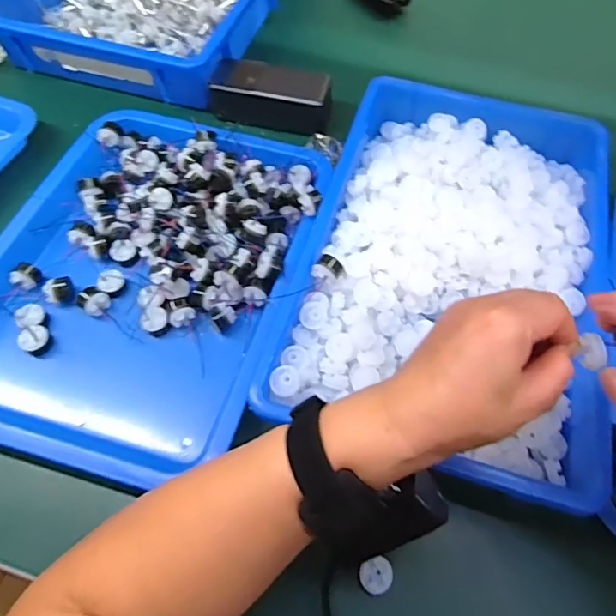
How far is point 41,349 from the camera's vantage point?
454 millimetres

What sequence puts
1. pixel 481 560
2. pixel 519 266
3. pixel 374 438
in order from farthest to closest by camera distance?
pixel 519 266
pixel 481 560
pixel 374 438

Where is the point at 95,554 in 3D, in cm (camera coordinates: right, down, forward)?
(-10.6, 12.2, 29.2)

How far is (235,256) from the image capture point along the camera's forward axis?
449 millimetres

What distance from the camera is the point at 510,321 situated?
255 millimetres

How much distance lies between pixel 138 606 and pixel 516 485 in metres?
0.226

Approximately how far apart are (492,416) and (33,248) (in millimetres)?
426

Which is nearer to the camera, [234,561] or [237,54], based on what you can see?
[234,561]

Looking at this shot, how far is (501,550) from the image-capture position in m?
0.375

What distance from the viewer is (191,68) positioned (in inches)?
20.81

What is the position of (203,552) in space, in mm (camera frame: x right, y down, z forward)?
(-51, 121, 286)

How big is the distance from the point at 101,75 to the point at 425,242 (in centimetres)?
43.5

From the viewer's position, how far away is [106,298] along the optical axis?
18.29 inches

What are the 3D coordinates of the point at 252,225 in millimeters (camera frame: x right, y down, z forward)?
(-48, -79, 465)

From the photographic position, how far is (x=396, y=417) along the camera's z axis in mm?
267

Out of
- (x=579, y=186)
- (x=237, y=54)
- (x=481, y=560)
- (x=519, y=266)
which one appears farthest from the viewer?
(x=237, y=54)

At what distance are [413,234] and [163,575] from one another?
0.297m

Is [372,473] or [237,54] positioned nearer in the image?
[372,473]

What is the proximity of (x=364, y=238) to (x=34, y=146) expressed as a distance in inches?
15.93

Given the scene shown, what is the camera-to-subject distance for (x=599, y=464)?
34.0cm

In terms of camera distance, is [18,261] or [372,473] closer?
[372,473]

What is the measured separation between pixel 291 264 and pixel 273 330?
0.069 metres

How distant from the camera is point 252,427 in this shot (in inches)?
15.68
